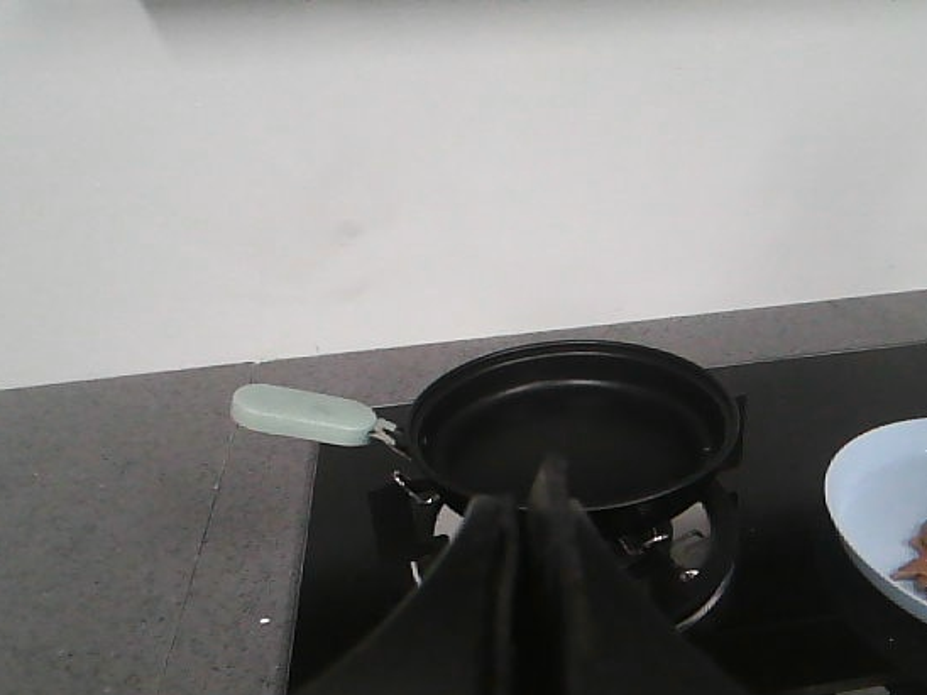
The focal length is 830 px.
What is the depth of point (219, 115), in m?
0.582
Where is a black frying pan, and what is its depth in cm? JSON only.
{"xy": [643, 426], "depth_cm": 44.9}
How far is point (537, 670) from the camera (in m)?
0.095
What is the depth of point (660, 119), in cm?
63.1
